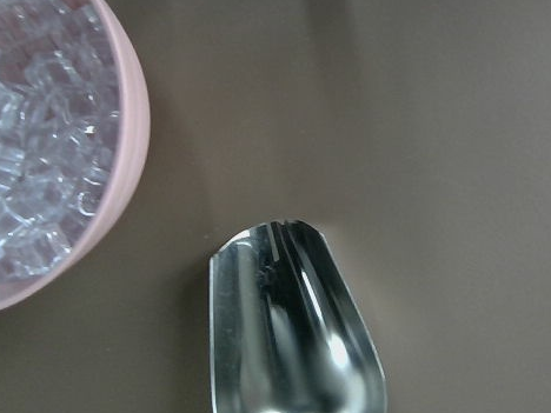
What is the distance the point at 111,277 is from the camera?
0.364 m

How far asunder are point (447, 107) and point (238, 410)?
21.2 cm

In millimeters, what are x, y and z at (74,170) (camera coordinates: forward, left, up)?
(300, 108, 20)

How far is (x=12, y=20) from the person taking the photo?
302 mm

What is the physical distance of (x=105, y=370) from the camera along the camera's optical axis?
1.209 ft

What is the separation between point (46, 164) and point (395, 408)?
0.809 feet

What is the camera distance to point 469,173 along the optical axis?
0.312 meters

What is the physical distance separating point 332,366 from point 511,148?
0.162m

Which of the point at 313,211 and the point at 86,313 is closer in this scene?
the point at 313,211

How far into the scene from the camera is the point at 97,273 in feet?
1.200

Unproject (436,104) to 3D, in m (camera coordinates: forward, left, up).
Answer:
(0.314, -0.094, 0.060)

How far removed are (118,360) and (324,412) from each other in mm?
142

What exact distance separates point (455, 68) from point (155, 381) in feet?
0.888

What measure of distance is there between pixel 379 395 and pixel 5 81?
0.271 meters

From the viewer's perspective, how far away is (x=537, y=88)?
0.988 ft

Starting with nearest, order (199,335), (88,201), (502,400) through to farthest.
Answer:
1. (88,201)
2. (502,400)
3. (199,335)

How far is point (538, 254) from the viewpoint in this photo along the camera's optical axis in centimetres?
30.6

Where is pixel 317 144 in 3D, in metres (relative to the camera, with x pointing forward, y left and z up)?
(0.330, -0.026, 0.038)

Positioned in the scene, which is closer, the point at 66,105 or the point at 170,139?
the point at 66,105

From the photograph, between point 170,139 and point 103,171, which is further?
point 170,139

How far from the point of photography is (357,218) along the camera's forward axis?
1.074 feet

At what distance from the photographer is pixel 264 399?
316 mm

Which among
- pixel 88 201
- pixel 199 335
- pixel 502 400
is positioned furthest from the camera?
pixel 199 335
